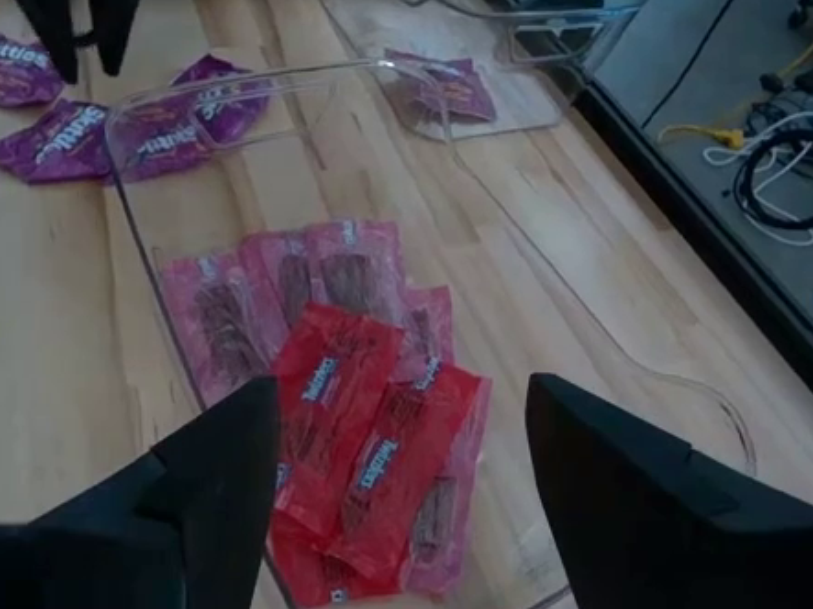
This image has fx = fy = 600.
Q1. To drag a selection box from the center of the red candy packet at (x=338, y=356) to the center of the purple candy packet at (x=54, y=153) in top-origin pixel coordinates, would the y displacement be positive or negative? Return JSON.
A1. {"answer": "negative"}

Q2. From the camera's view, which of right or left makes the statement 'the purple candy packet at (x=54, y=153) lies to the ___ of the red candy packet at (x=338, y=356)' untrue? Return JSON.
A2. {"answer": "right"}

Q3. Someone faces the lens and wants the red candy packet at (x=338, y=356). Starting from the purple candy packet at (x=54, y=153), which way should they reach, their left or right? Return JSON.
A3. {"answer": "left"}

